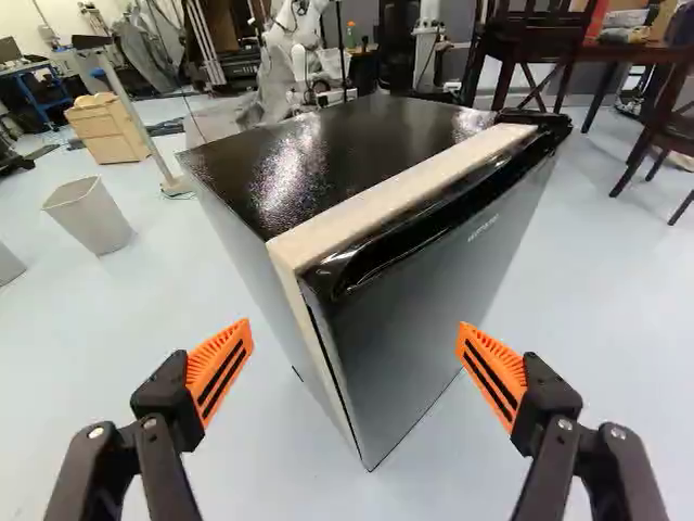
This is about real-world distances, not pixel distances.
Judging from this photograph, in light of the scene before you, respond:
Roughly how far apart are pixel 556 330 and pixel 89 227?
7.505ft

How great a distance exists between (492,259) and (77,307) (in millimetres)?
1786

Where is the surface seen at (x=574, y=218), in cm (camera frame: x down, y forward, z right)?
(-30.5, 148.7, 125.5)

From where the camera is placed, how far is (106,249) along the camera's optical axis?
58.37 inches

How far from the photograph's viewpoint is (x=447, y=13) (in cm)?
253.2

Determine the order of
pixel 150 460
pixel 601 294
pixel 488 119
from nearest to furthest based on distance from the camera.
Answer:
1. pixel 150 460
2. pixel 488 119
3. pixel 601 294

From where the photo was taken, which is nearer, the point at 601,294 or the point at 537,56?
the point at 601,294

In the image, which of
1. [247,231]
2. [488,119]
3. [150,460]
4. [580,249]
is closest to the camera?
[150,460]

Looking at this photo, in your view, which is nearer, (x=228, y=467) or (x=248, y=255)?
(x=248, y=255)

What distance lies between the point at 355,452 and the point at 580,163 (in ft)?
8.305

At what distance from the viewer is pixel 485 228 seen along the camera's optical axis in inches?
12.95

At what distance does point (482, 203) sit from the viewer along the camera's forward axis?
29.0cm

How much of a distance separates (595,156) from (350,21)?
2442 mm

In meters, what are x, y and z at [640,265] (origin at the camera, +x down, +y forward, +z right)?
(-0.028, 1.198, 1.343)

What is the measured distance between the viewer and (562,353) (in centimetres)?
92.0

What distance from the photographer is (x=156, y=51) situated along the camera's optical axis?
199.14 inches

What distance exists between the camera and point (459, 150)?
0.339 metres

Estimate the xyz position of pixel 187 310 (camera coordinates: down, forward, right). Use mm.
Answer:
(179, 1160, -770)

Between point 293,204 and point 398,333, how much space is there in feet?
0.629

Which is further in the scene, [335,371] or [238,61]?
[238,61]

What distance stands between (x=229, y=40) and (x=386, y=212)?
228.50 inches

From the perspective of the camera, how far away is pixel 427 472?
2.273 feet

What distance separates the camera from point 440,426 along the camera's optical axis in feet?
2.541
